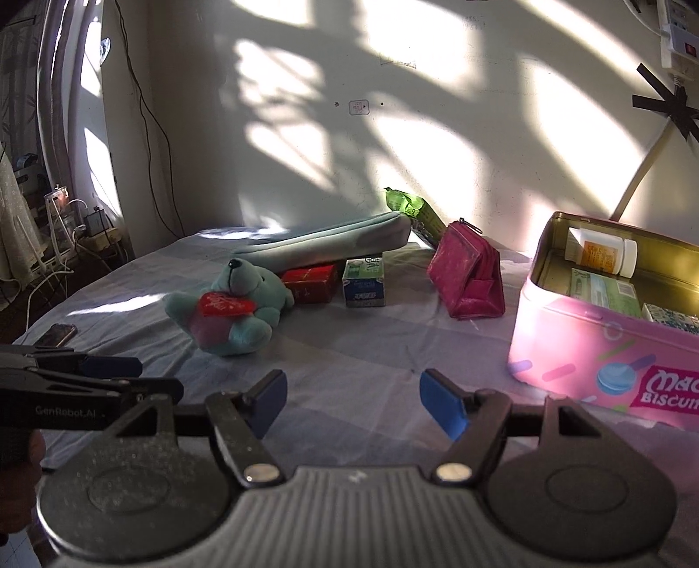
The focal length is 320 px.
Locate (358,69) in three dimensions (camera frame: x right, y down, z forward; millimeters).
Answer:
(2, -359, 415)

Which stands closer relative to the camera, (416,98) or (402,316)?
(402,316)

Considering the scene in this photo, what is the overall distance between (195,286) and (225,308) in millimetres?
204

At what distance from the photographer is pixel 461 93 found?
37.5 centimetres

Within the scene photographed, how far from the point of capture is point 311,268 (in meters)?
0.363

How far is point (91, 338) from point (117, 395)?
277 millimetres

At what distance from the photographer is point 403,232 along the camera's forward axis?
0.360 m

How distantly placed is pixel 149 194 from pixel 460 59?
77.2 centimetres

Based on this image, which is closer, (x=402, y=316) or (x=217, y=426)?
(x=217, y=426)

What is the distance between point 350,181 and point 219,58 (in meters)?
0.406

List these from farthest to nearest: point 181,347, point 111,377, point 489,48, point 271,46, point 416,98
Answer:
point 271,46 > point 416,98 > point 489,48 > point 181,347 > point 111,377

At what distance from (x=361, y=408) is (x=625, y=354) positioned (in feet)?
0.578

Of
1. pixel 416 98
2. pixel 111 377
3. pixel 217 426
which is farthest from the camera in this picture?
pixel 416 98

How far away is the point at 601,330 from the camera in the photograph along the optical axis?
15.5cm

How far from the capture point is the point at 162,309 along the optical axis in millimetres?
359

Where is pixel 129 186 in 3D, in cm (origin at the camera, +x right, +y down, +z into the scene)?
(-57.5, -28.7, 63.6)

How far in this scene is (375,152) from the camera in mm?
478

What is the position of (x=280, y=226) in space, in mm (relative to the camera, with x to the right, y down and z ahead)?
(-155, -148, 634)

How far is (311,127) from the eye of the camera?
1.639 feet

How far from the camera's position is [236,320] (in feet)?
0.806

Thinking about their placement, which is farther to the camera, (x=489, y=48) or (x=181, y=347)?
(x=489, y=48)

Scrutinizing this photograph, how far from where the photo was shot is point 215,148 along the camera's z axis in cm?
60.7

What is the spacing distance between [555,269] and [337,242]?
276mm
